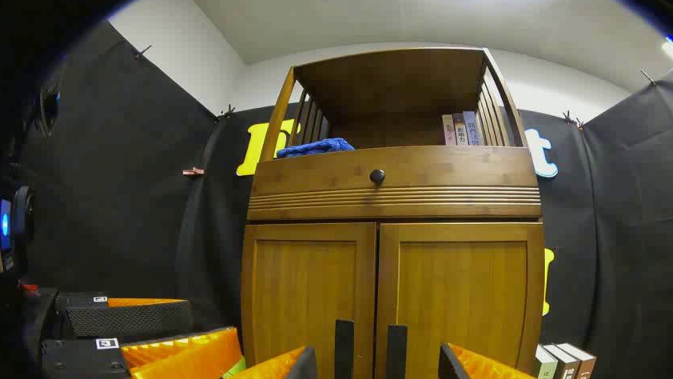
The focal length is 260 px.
Input: Which is farther away in this picture, point x=441, y=170 or point x=518, y=104?
Output: point x=518, y=104
Input: Which has the larger distance to the camera, the blue cloth at x=315, y=147 or the wooden shoe cabinet at x=393, y=195?
Output: blue cloth
Input: Where along the depth axis is point x=507, y=262, counting from the camera? Use centimetres. Round it.
Output: 32
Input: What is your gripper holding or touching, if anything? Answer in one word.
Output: Nothing
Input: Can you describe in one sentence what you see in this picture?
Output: A brown wooden cabinet with two closed doors, a drawer and an open top shelf stands in front of black curtains, with orange gripper parts visible along the bottom.
Input: What's the camera depth reading for point x=200, y=218? Use centimetres. Round it.
Output: 106
